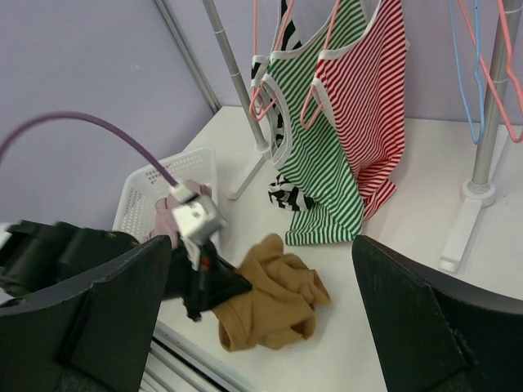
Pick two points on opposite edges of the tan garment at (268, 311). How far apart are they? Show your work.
Physical size ≈ 14.7 cm
Edges: (246, 348), (300, 260)
Apparent size = √((300 − 246)² + (348 − 260)²) = 103 px
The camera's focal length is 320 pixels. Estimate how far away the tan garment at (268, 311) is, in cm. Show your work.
Distance from the camera = focal length × physical size ÷ apparent size = 320 × 14.7 ÷ 103 = 45.7 cm
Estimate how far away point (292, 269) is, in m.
0.471
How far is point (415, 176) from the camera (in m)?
0.688
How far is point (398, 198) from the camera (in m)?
0.667
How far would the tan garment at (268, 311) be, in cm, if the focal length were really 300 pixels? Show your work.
Distance from the camera = focal length × physical size ÷ apparent size = 300 × 14.7 ÷ 103 = 42.8 cm
